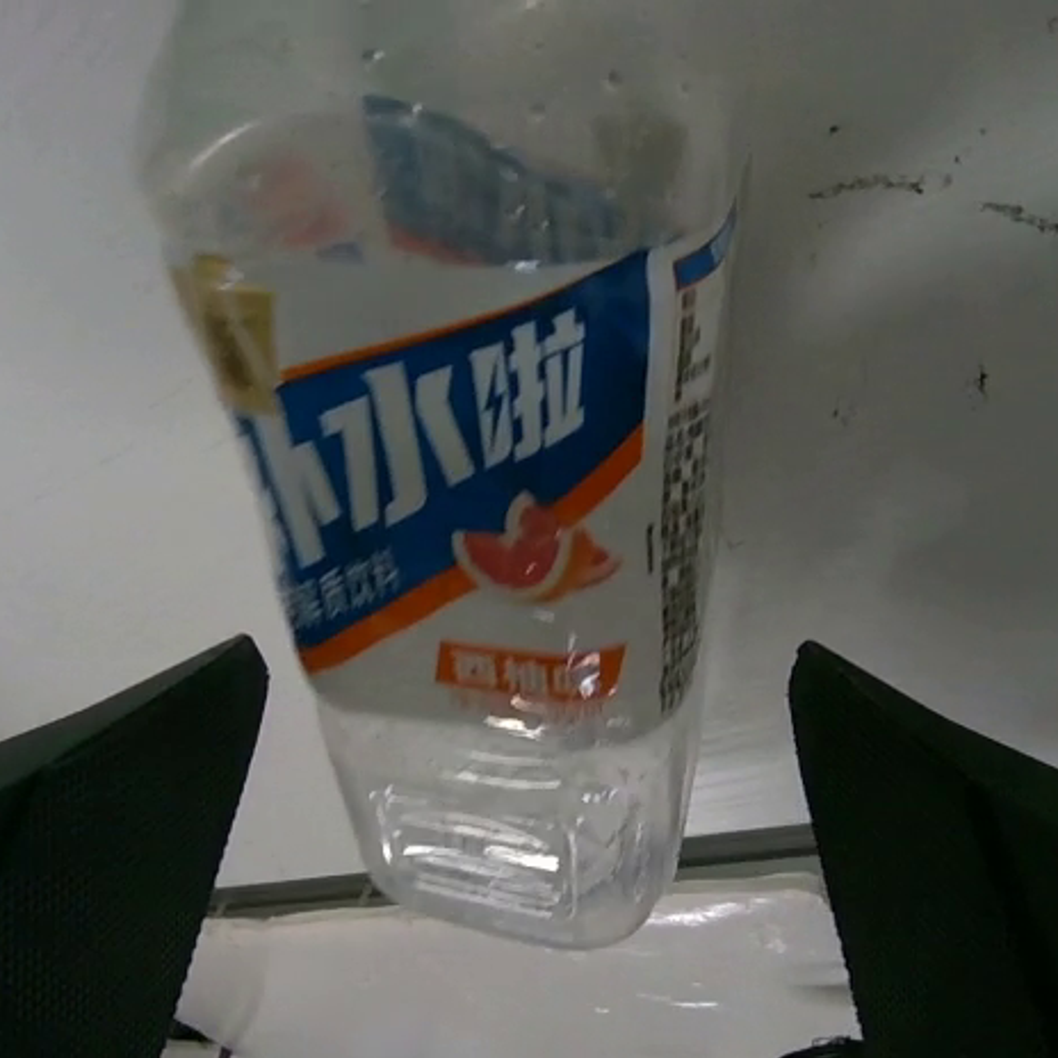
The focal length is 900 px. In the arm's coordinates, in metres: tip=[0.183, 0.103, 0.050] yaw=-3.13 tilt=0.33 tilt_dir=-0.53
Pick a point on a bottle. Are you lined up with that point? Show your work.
Bottle: pixel (509, 336)
Spot straight below the gripper: (526, 660)
Offset right in the picture ≈ 0.007 m
Offset up in the picture ≈ 0.071 m
Picture right, in the arm's axes = (cos(yaw), sin(yaw)) = (cos(-3.13), sin(-3.13)) = (-1.000, -0.012)
Picture up, in the arm's axes = (-sin(yaw), cos(yaw)) = (0.012, -1.000)
Move = offset right × picture right + offset up × picture up = 0.007 × (-1.000, -0.012) + 0.071 × (0.012, -1.000) = (-0.006, -0.071) m
Target = tip + move = (0.183, 0.103) + (-0.006, -0.071) = (0.177, 0.032) m
Length of the move = √((-0.006)² + (-0.071)²) = 0.071 m
Lined up (within 0.02 m)? 0.071 ≥ 0.02, so no
